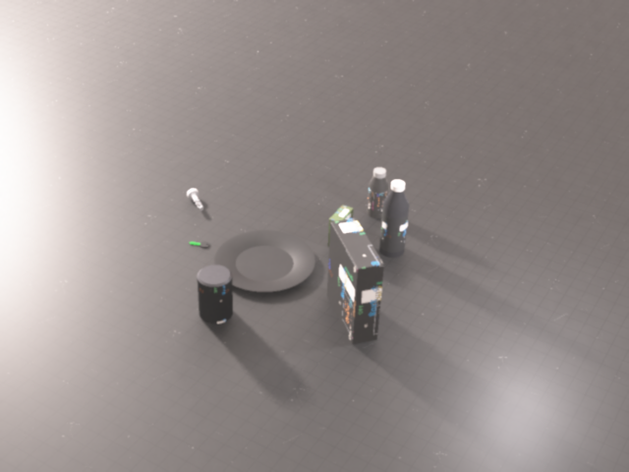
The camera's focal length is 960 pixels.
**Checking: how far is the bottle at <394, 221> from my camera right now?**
2.21 metres from the camera.

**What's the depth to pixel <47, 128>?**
I'd estimate 2.72 metres.

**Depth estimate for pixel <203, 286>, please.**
2.01 metres, roughly.

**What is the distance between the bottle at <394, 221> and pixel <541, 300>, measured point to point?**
The distance is about 0.37 metres.

